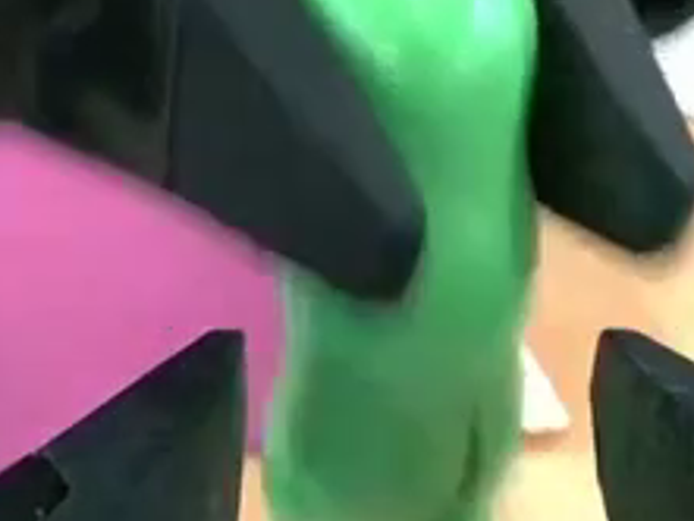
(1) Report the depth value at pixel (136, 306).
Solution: Depth: 38 cm.
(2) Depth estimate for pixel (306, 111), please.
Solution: It's about 9 cm away.
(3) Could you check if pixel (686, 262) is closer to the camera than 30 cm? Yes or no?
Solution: No.
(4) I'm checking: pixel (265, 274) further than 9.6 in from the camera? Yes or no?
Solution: Yes.
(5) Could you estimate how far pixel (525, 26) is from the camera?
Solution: Estimated at 9 cm.
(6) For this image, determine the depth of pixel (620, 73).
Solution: Pixel (620, 73) sits about 10 cm away.
